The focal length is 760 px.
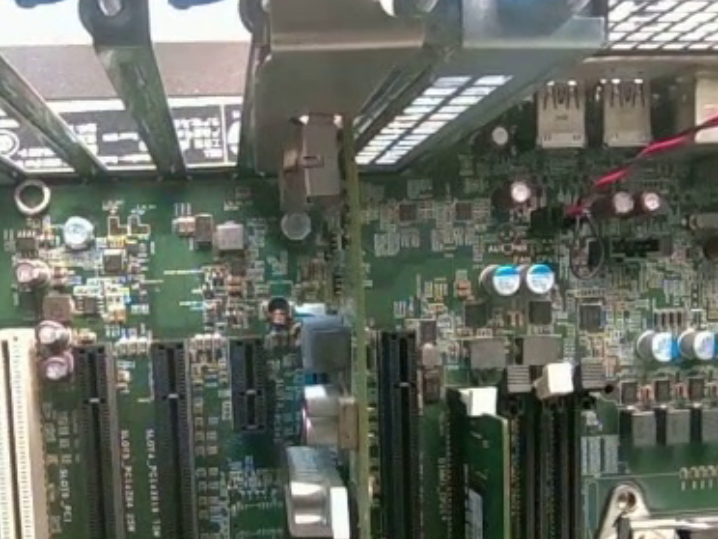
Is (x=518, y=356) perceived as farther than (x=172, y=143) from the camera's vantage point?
Yes

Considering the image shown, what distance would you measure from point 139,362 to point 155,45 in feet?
0.380

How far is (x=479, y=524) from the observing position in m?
0.199

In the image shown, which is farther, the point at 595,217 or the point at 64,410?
the point at 595,217

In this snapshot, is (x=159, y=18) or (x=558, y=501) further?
(x=558, y=501)

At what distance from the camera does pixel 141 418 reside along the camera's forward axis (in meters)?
0.200

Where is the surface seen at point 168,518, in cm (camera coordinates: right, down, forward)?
(-5.2, 6.8, 20.0)

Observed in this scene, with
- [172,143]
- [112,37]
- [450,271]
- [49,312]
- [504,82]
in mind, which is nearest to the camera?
[112,37]

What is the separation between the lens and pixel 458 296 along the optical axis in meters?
0.216

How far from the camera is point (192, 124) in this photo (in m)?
0.207

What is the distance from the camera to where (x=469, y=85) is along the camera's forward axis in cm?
12.6

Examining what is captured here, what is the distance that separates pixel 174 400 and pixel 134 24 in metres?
0.125

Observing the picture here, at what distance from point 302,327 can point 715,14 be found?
108 mm

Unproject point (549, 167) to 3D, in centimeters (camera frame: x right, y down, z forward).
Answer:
(5.1, -2.7, 21.7)

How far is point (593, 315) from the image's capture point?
223 mm

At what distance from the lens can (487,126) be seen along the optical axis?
210 millimetres

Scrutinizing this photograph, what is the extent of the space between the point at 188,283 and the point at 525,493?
11.1 cm

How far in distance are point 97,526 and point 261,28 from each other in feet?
0.492

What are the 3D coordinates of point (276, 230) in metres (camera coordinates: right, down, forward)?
(-0.023, -0.010, 0.209)

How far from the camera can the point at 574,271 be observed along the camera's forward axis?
0.729 feet

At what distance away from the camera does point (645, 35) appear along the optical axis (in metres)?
0.176

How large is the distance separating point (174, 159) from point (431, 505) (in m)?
0.117

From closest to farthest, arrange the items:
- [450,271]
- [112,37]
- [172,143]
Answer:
[112,37], [172,143], [450,271]
